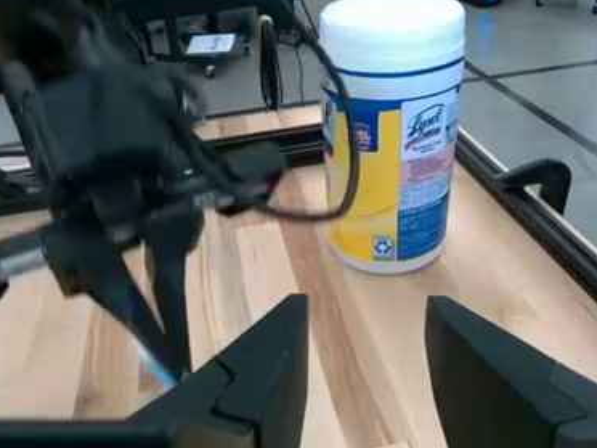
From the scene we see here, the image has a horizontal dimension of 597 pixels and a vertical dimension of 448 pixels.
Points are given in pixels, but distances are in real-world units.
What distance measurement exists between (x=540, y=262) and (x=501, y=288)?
52 millimetres

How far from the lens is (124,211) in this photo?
0.821 ft

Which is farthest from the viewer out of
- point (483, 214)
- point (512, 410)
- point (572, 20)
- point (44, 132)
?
point (572, 20)

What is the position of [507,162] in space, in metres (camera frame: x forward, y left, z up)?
(2.265, -0.926, 0.269)

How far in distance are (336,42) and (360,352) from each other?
0.730 ft

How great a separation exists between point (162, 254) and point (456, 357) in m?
0.20

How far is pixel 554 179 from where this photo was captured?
515mm

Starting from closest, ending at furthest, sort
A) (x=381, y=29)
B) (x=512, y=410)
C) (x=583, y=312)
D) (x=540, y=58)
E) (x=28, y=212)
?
(x=512, y=410), (x=381, y=29), (x=583, y=312), (x=28, y=212), (x=540, y=58)

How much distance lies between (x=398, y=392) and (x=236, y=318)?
14.3 cm

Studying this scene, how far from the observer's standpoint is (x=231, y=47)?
3629mm

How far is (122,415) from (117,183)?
18.7 cm

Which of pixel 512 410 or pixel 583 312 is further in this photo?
pixel 583 312

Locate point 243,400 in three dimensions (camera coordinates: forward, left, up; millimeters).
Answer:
(64, 7, -22)

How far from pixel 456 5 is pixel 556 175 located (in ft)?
0.76

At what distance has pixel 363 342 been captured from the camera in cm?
39.0

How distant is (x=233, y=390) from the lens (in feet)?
0.22

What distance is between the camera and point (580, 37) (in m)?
3.56

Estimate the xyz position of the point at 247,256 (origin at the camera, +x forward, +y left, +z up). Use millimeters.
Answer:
(488, 47, -30)

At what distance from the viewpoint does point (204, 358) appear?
0.39 metres

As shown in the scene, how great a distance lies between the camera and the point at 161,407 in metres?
0.06

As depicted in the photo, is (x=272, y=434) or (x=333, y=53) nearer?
(x=272, y=434)

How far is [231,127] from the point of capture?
0.72 metres

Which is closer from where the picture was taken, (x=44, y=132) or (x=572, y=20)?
(x=44, y=132)
